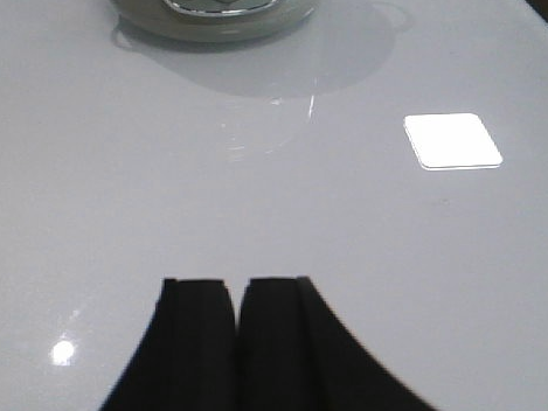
nearer the camera, the point at 269,123 or the point at 473,250 ... point at 473,250
camera depth of the point at 295,291 (centimeters) ... 11.2
camera proximity the point at 348,374 vs the point at 381,235 ... point at 348,374
